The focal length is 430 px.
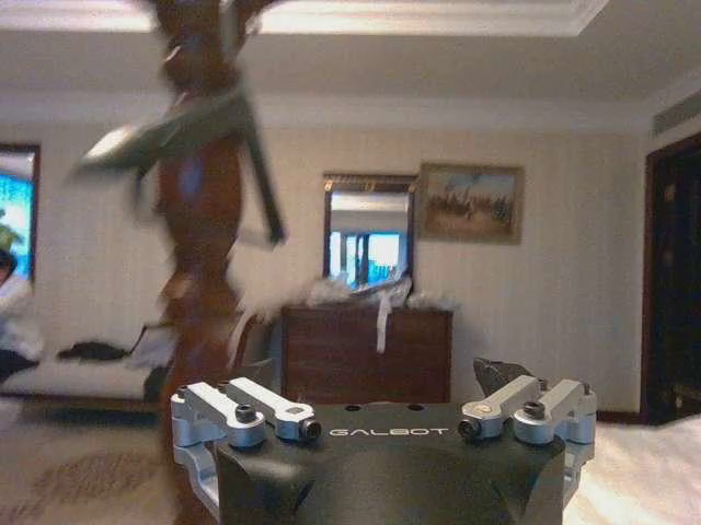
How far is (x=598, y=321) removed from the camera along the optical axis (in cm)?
343.4

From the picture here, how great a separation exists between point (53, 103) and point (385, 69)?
2.791m

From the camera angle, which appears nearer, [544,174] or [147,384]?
[147,384]

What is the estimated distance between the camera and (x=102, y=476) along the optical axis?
89.37 inches

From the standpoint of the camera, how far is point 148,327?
3.494 metres

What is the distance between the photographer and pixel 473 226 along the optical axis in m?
3.462

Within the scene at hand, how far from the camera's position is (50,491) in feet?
6.892

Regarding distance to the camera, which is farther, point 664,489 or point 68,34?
point 68,34

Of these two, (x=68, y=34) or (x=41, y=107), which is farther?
(x=41, y=107)

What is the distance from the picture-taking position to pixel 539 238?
3452 mm

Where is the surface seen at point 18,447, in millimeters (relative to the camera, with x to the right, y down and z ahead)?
(-2009, 1081, 2569)

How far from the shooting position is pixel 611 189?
3.445m

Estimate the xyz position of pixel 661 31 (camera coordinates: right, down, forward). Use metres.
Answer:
(1.742, -1.343, 2.431)

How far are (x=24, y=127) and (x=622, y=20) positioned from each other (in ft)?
14.436

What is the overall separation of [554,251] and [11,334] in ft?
12.899

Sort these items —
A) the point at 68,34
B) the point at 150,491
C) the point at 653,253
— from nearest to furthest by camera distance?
the point at 150,491 → the point at 68,34 → the point at 653,253

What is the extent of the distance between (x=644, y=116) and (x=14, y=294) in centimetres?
471.8

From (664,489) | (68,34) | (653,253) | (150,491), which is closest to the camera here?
(664,489)

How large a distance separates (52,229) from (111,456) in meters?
2.093

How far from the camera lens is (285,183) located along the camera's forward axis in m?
3.497

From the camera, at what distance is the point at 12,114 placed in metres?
3.586

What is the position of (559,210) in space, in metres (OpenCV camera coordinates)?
(1.652, -0.461, 3.451)

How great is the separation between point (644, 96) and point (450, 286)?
6.762 feet
